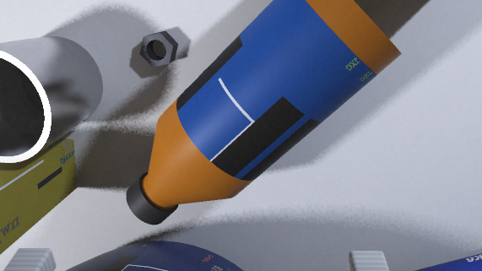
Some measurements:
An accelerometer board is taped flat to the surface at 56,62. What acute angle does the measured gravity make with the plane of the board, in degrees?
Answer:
2
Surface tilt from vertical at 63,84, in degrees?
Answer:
2
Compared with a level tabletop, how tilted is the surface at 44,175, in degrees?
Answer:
90
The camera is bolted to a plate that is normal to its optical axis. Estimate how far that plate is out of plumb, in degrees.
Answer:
66
